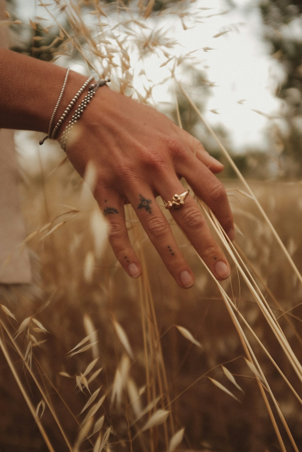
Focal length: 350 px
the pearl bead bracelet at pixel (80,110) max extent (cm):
6.0
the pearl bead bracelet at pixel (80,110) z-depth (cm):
26.8
